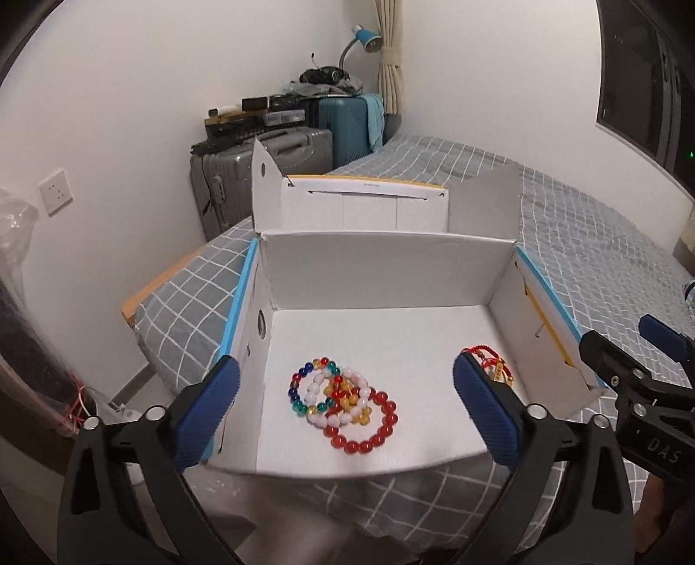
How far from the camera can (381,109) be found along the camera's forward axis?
0.99 m

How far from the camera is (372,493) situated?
201 mm

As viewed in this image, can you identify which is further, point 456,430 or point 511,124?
point 511,124

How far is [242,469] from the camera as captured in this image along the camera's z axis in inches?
6.82

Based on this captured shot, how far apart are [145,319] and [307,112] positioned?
34.15 inches

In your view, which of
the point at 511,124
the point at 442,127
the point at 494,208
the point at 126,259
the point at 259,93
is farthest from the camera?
the point at 442,127

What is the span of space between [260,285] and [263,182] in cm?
13.7

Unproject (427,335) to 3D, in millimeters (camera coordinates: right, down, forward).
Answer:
(108, 66, 338)

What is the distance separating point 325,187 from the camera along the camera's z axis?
1.612 ft

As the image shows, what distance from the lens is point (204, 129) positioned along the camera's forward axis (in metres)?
0.68

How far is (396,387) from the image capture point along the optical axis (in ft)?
0.92

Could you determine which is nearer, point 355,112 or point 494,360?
point 494,360

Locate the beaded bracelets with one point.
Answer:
(342,401)

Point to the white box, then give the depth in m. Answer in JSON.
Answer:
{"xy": [382, 270], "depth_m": 0.324}

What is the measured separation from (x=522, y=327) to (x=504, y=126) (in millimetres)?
1096

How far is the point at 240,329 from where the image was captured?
0.663 ft

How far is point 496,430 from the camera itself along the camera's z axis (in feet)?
0.22

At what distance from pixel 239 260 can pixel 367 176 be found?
54.4 cm

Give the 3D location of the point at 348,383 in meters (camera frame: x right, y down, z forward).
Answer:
(0.003, 0.102, 0.265)
